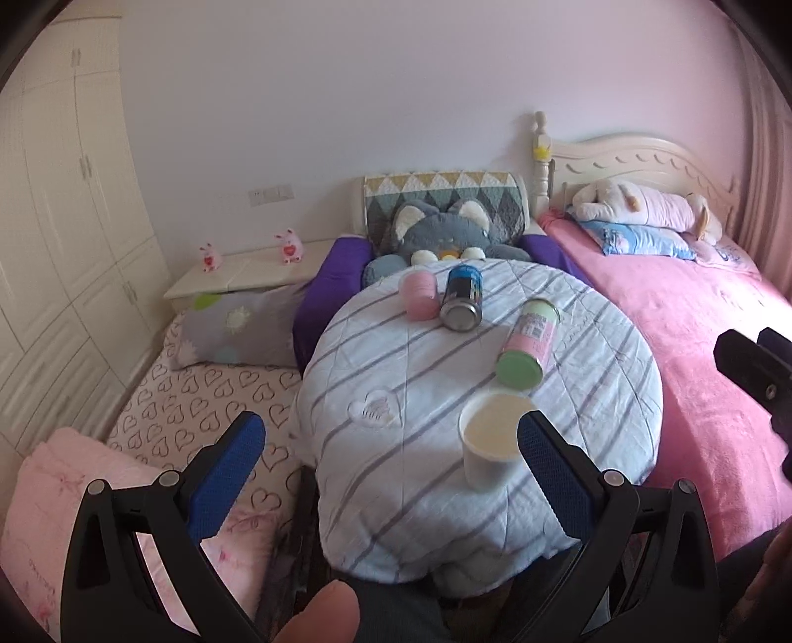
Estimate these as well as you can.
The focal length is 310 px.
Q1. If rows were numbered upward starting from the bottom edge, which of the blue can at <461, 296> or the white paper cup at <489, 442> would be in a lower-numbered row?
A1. the white paper cup

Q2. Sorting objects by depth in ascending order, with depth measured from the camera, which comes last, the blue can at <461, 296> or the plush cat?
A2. the plush cat

